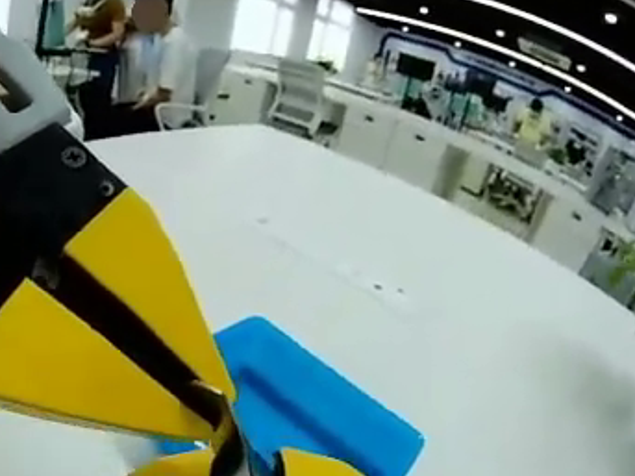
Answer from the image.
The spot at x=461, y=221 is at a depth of 34.4 inches.
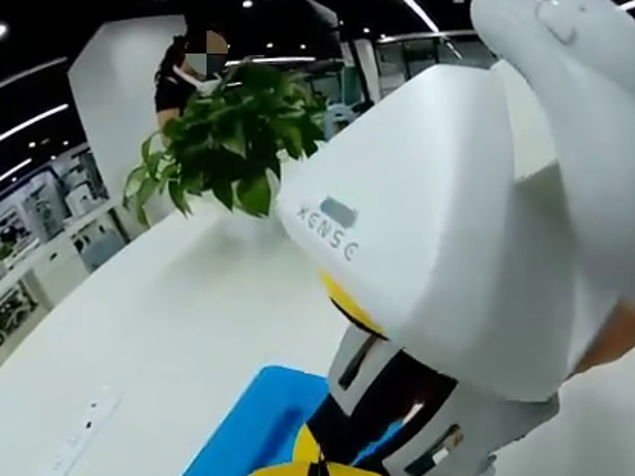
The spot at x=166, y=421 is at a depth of 10.8 inches.
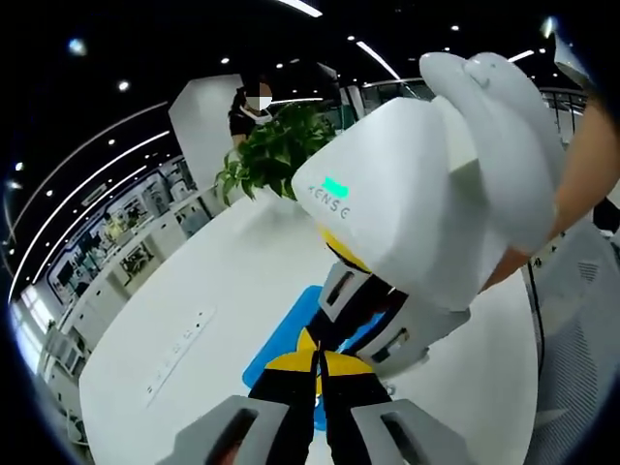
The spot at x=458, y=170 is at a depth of 1.3 inches.
